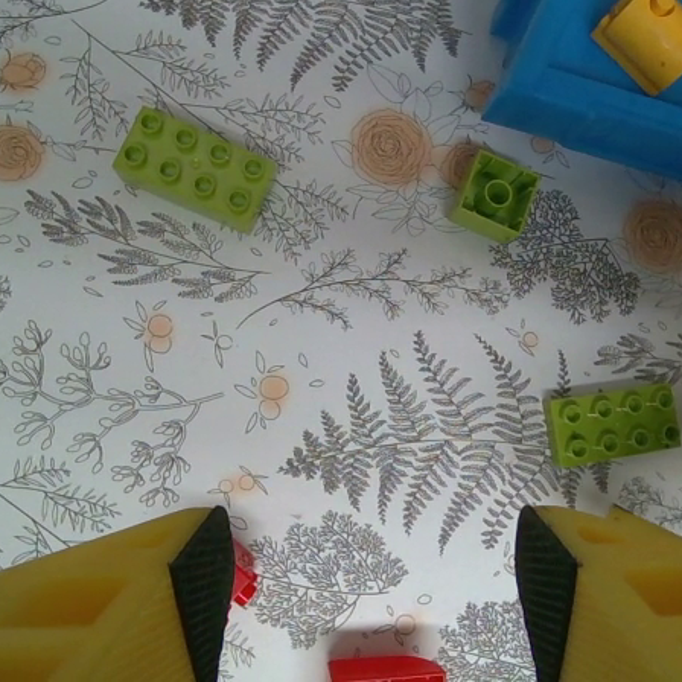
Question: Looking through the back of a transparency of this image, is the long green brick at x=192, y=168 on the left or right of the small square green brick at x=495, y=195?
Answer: Right

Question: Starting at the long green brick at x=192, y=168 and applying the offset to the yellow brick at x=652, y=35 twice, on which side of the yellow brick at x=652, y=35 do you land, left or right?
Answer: Right

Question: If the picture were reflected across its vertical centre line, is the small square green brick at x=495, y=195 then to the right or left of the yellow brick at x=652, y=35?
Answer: Right

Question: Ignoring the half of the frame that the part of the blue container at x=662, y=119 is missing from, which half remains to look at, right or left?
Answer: Right

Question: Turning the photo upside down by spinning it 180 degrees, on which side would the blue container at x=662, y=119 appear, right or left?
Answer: Left

